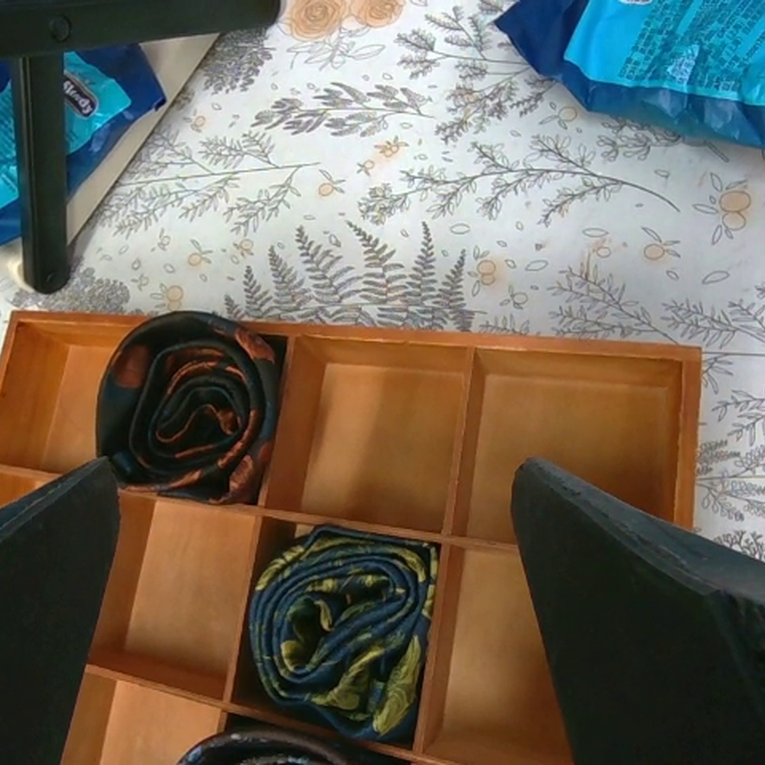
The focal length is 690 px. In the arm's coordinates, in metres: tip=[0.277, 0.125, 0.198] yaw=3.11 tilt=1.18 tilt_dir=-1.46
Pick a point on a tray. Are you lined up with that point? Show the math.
Tray: pixel (421, 410)
Where the gripper would land, going straight down: (437, 529)
Gap right in the image ≈ -0.012 m
Gap up in the image ≈ 0.062 m
Image right, in the arm's axes = (cos(yaw), sin(yaw)) = (cos(3.11), sin(3.11)) = (-1.000, 0.032)
Image up, in the arm's axes = (-sin(yaw), cos(yaw)) = (-0.032, -1.000)
Move = gap right × image right + gap up × image up = -0.012 × (-1.000, 0.032) + 0.062 × (-0.032, -1.000) = (0.010, -0.062) m
Goal = tip + move = (0.277, 0.125) + (0.010, -0.062) = (0.287, 0.063) m
Length of the move = √(0.010² + (-0.062)²) = 0.063 m
Lined up (within 0.02 m)? 0.063 ≥ 0.02, so no
